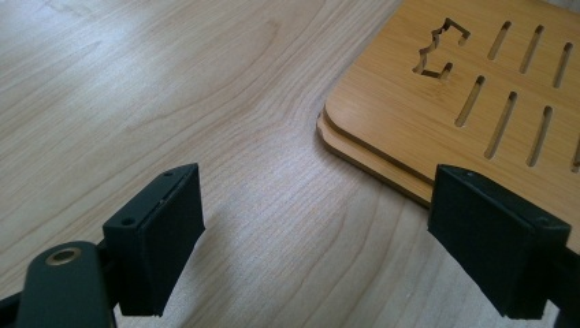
Input: Estimate the distance between the camera and the spot at pixel column 204, row 297. A rough figure will do.
Output: ~4 inches
Input: How much distance lies between the spot at pixel column 204, row 297 and the spot at pixel column 183, row 55, point to point? A rough figure will do.
Output: ~5 inches
Input: Determine the distance from the spot at pixel column 457, row 161 to the spot at pixel column 209, row 258. A rough figure will do.
Output: ~4 inches
Input: Quick check: how far is the spot at pixel column 260, row 299 from the spot at pixel column 264, row 137? A rough figure will do.
Output: ~3 inches
Input: Tell me if the spot at pixel column 209, row 258 is beyond 9 inches from the camera. (yes/no)
Output: no
Input: Camera distance of the spot at pixel column 183, row 55? A rough figure will do.
Output: ~6 inches
